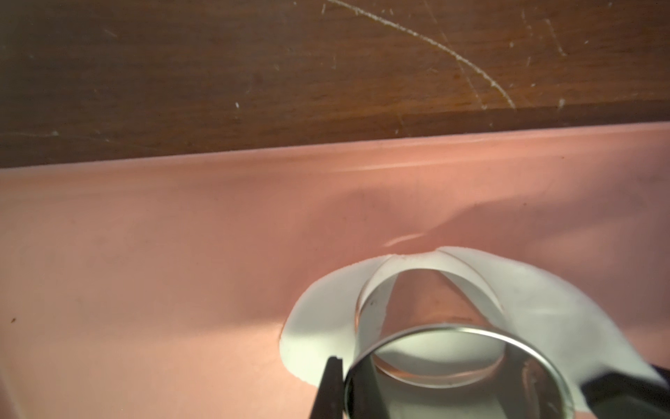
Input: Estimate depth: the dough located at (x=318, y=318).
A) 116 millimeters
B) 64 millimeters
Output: A
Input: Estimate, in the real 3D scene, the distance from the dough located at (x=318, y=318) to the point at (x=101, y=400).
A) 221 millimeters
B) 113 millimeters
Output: B
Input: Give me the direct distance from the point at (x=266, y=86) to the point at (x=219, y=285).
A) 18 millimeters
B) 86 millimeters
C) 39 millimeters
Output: B
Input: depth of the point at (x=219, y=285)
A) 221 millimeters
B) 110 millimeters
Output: B
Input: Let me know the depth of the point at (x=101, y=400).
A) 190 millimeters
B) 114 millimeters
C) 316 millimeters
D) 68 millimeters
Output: B
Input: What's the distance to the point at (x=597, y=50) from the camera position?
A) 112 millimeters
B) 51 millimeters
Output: A
